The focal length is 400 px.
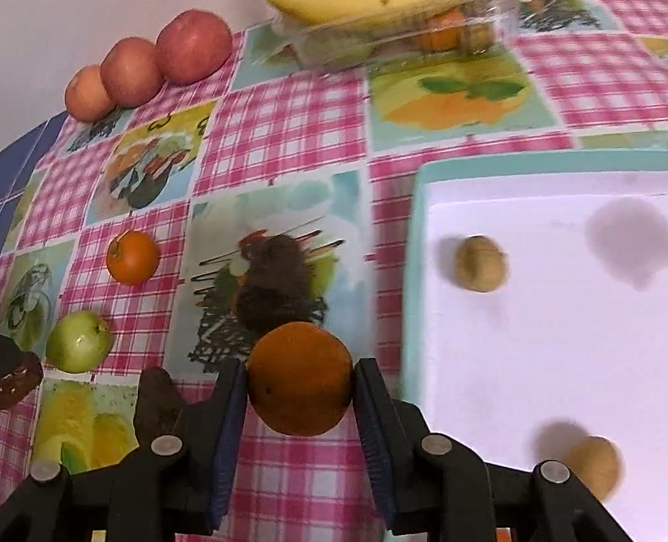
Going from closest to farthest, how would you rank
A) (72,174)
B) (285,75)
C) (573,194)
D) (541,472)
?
(541,472) → (573,194) → (285,75) → (72,174)

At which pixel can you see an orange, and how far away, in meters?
(299,379), 0.116 meters

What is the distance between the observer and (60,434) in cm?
20.6

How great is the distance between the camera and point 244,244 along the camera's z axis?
0.23m

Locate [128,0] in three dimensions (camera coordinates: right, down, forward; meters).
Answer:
(-0.229, -0.314, 0.341)

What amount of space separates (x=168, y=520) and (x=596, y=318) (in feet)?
0.57

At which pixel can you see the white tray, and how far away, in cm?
(626,381), 13.4 cm

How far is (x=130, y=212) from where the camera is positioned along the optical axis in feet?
0.92

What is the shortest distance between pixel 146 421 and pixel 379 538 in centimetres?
11.8

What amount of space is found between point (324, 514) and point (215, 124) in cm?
27.9

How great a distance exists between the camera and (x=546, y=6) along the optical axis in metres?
0.27

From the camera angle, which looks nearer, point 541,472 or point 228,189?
point 541,472

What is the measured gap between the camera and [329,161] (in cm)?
23.5

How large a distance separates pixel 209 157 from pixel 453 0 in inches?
8.03

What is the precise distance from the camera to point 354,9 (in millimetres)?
220

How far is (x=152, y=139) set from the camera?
316mm

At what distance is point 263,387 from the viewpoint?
0.389ft

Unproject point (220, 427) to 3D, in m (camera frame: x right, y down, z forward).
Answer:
(-0.024, 0.035, 0.081)

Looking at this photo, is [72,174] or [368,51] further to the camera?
[72,174]
